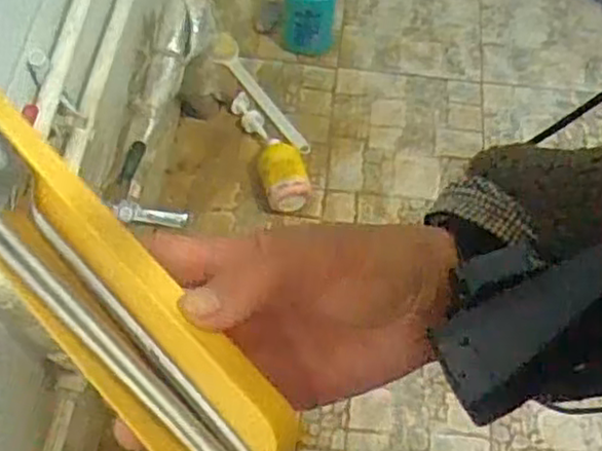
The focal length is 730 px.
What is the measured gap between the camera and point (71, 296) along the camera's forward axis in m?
0.263

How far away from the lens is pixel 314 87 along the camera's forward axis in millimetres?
1589

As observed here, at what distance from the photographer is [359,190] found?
1.440 m

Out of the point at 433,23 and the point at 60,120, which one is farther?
the point at 433,23

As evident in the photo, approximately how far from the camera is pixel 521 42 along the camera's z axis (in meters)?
1.691

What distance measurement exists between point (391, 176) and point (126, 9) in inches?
25.52

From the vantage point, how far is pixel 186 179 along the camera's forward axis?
4.819ft

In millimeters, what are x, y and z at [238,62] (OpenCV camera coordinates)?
(-137, -361, 1609)

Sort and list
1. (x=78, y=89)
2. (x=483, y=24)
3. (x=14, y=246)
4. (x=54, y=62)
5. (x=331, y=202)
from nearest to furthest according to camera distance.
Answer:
1. (x=14, y=246)
2. (x=54, y=62)
3. (x=78, y=89)
4. (x=331, y=202)
5. (x=483, y=24)

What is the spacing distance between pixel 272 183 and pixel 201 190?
175 mm

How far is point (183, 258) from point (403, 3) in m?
1.656

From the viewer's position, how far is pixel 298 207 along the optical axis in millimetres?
1369

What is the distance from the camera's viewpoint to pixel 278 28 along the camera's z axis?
1.687m

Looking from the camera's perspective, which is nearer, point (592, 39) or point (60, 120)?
point (60, 120)

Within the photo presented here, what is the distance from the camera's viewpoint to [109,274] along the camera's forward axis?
0.871 feet

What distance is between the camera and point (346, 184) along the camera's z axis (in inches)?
56.89

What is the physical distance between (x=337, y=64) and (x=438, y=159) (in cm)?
32.8

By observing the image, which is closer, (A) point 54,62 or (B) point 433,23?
(A) point 54,62

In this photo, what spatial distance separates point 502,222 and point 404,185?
119.1 centimetres

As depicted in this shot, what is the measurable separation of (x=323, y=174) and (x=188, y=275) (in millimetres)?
1169

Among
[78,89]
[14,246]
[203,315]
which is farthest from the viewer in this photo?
[78,89]

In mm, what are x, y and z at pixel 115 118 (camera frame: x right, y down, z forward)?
(-265, -153, 1050)

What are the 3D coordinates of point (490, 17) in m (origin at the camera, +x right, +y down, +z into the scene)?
(0.467, -0.512, 1.778)
